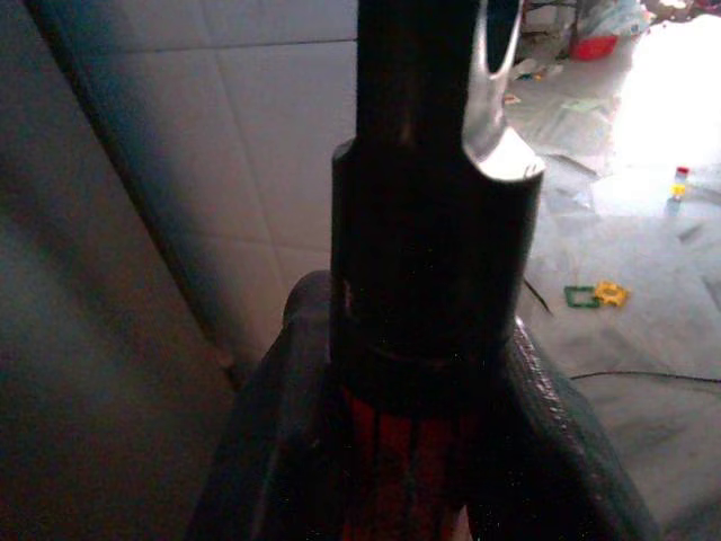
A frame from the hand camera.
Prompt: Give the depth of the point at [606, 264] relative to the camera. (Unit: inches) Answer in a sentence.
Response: The point at [606, 264] lies at roughly 47.0 in from the camera.

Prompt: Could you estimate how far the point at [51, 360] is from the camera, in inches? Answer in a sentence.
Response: The distance between the lens and the point at [51, 360] is 16.3 in.

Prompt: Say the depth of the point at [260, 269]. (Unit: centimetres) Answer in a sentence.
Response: The point at [260, 269] sits 62.2 cm from the camera.

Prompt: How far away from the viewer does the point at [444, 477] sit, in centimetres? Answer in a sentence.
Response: From where the picture was taken, the point at [444, 477] is about 6.7 cm away.

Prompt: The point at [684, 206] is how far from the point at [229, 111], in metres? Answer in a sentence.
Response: The point at [684, 206] lies at a distance from the point at [229, 111] of about 1.383 m.

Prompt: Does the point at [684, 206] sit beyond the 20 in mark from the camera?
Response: yes

